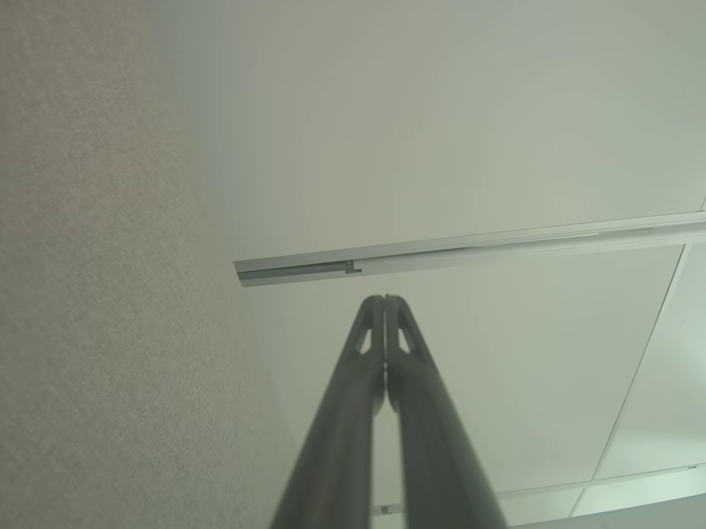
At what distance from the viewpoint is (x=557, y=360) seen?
0.886 metres

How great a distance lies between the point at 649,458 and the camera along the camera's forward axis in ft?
3.554

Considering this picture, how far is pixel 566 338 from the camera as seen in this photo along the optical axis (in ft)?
2.802

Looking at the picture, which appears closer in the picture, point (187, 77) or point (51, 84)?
point (51, 84)

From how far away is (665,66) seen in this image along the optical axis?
1.880ft

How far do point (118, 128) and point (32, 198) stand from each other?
0.284 feet

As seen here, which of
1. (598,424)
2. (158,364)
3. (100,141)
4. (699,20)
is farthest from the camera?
(598,424)

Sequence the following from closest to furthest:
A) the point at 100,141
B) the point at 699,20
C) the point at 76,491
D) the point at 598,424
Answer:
the point at 76,491
the point at 100,141
the point at 699,20
the point at 598,424

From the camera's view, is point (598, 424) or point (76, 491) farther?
point (598, 424)

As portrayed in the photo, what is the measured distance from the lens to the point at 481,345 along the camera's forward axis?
2.855 ft

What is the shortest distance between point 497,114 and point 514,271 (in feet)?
1.099

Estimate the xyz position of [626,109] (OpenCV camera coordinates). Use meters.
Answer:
(0.494, -0.283, 0.610)

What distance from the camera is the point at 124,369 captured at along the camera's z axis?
21.1 centimetres

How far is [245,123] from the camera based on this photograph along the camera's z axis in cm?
64.3

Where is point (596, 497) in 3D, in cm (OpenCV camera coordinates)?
(90.1, 86.6, 119.4)

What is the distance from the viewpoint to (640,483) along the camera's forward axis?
3.803ft

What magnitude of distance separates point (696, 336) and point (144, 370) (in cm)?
121.3

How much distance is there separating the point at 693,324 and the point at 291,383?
1.055 meters

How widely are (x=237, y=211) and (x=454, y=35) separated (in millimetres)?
486

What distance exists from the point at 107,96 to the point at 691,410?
1.510m

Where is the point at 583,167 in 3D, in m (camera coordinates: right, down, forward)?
(0.445, -0.190, 0.662)

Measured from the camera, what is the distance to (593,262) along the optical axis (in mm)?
757

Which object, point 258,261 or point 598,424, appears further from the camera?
point 598,424
